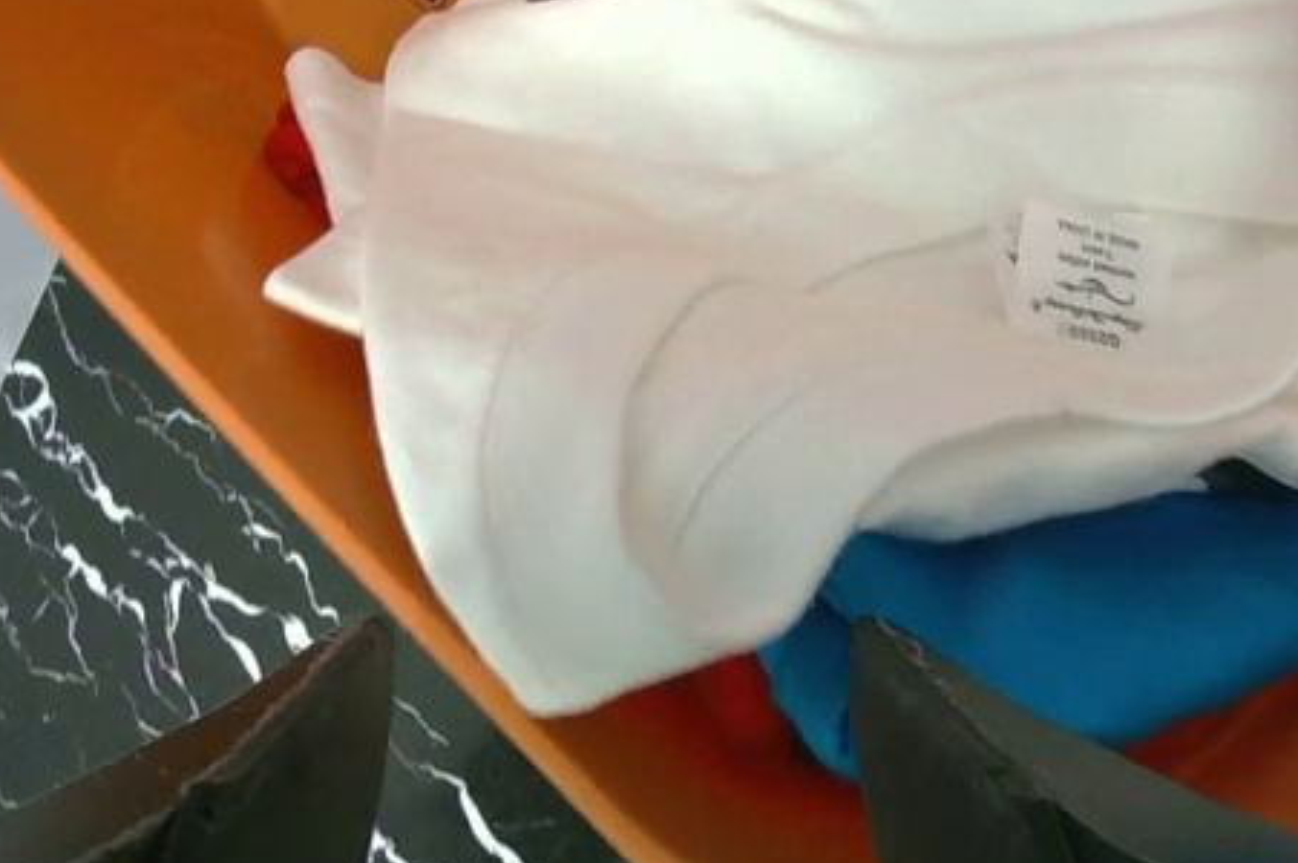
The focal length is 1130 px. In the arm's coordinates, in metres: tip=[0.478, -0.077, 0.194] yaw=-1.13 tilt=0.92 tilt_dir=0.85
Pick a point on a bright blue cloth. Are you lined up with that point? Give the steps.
Bright blue cloth: at (1121, 619)
Spot straight below the gripper: (649, 636)
Offset right in the picture ≈ 0.060 m
Offset up in the picture ≈ 0.003 m
Picture right, in the arm's axes = (cos(yaw), sin(yaw)) = (cos(-1.13), sin(-1.13)) = (0.427, -0.904)
Picture up, in the arm's axes = (-sin(yaw), cos(yaw)) = (0.904, 0.427)
Move = offset right × picture right + offset up × picture up = 0.060 × (0.427, -0.904) + 0.003 × (0.904, 0.427) = (0.028, -0.053) m
Target = tip + move = (0.478, -0.077) + (0.028, -0.053) = (0.506, -0.130) m
Distance to move = √(0.028² + (-0.053)²) = 0.060 m
Lined up (within 0.02 m)? 0.060 ≥ 0.02, so no
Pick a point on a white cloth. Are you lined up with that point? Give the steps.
White cloth: at (660, 266)
Spot straight below the gripper: (649, 636)
Offset right in the picture ≈ -0.008 m
Offset up in the picture ≈ 0.054 m
Picture right, in the arm's axes = (cos(yaw), sin(yaw)) = (cos(-1.13), sin(-1.13)) = (0.427, -0.904)
Picture up, in the arm's axes = (-sin(yaw), cos(yaw)) = (0.904, 0.427)
Move = offset right × picture right + offset up × picture up = -0.008 × (0.427, -0.904) + 0.054 × (0.904, 0.427) = (0.045, 0.030) m
Target = tip + move = (0.478, -0.077) + (0.045, 0.030) = (0.523, -0.047) m
Distance to move = √(0.045² + 0.030²) = 0.054 m
Lined up (within 0.02 m)? 0.054 ≥ 0.02, so no
